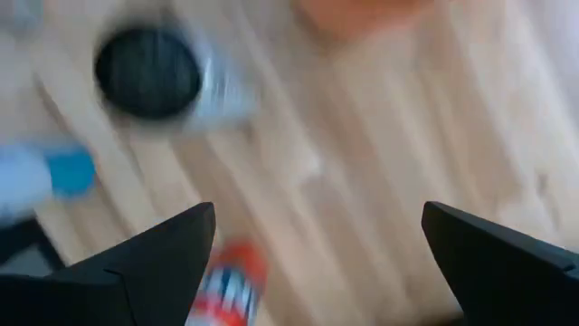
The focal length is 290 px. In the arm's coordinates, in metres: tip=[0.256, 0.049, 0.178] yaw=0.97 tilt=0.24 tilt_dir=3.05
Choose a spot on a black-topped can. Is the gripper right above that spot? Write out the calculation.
Black-topped can: at (148, 73)
Going straight down, the gripper lands at: (329, 154)
Gap right in the image ≈ -0.085 m
Gap up in the image ≈ 0.055 m
Image right, in the arm's axes = (cos(yaw), sin(yaw)) = (cos(0.97), sin(0.97)) = (0.565, 0.825)
Image up, in the arm's axes = (-sin(yaw), cos(yaw)) = (-0.825, 0.565)
Move = gap right * image right + gap up * image up = -0.085 * (0.565, 0.825) + 0.055 * (-0.825, 0.565) = (-0.093, -0.039) m
New position = tip + move = (0.256, 0.049) + (-0.093, -0.039) = (0.163, 0.010) m
Distance to move = sqrt((-0.093)^2 + (-0.039)^2) = 0.101 m
Lined up (within 0.02 m)? 0.101 >= 0.02, so no
